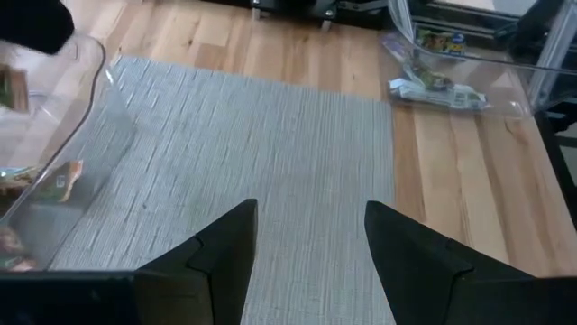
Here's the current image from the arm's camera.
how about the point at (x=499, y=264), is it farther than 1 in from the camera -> Yep.
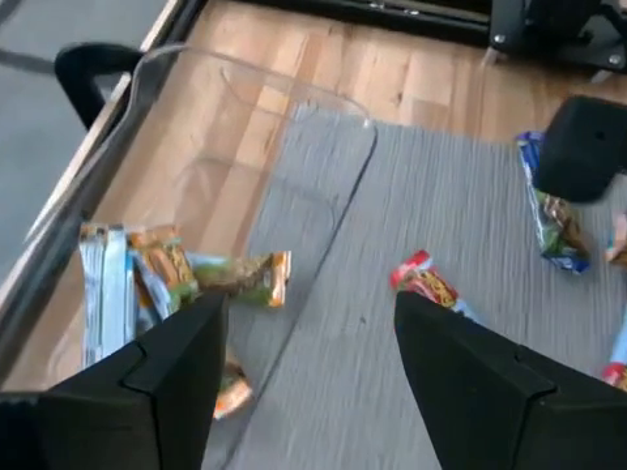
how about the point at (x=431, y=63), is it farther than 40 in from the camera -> Nope.
